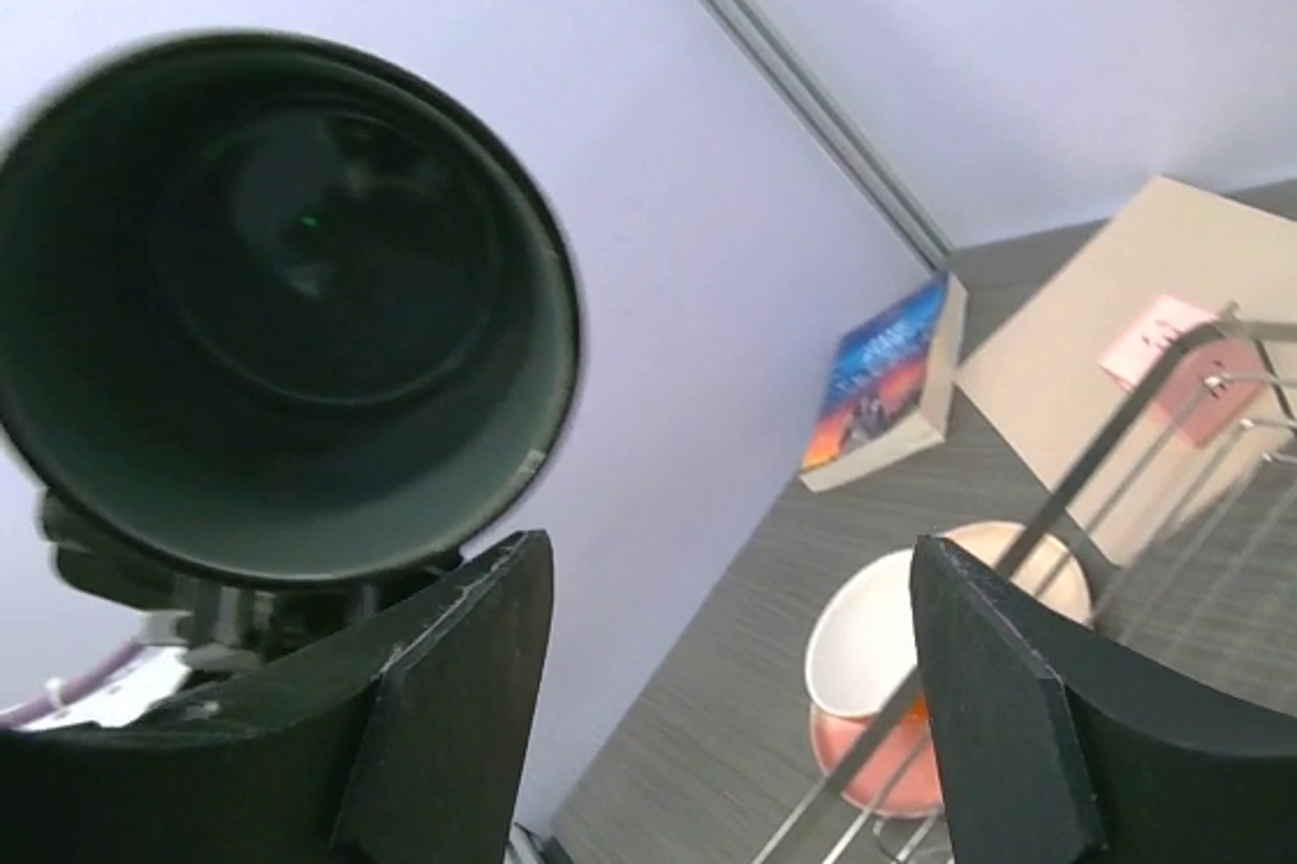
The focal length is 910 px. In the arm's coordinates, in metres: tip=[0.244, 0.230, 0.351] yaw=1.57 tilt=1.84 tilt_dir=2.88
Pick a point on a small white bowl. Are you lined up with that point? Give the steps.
Small white bowl: pixel (869, 638)
Spot straight below the gripper: below the image
Offset right in the image ≈ -0.135 m
Offset up in the image ≈ 0.325 m
Image right, in the arm's axes = (cos(yaw), sin(yaw)) = (cos(1.57), sin(1.57)) = (0.001, 1.000)
Image up, in the arm's axes = (-sin(yaw), cos(yaw)) = (-1.000, 0.001)
Move = offset right × image right + offset up × image up = -0.135 × (0.001, 1.000) + 0.325 × (-1.000, 0.001) = (-0.325, -0.135) m
Target = tip + move = (0.244, 0.230) + (-0.325, -0.135) = (-0.081, 0.095) m
Distance to move = √((-0.325)² + (-0.135)²) = 0.352 m
Lined up (within 0.02 m)? 0.352 ≥ 0.02, so no
